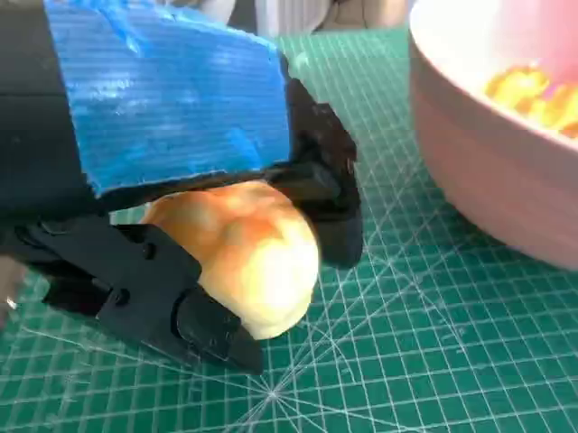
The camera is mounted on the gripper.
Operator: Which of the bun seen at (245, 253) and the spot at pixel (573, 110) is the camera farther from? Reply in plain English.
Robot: Ranking the bun seen at (245, 253) and the spot at pixel (573, 110) by depth, the farther comes out as the spot at pixel (573, 110).
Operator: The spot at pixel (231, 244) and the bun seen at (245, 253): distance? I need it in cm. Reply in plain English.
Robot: Between the spot at pixel (231, 244) and the bun seen at (245, 253), the distance is 0.5 centimeters.
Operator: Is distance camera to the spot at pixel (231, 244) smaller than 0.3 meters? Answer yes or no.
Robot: Yes.
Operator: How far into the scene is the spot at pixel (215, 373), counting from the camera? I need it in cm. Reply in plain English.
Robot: The spot at pixel (215, 373) appears at a camera distance of 16.0 centimeters.
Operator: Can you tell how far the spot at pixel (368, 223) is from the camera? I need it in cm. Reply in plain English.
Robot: The camera is separated from the spot at pixel (368, 223) by 21.4 centimeters.
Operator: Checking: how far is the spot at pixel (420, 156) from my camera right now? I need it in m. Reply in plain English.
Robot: From the viewpoint of this photo, the spot at pixel (420, 156) is 0.254 meters away.
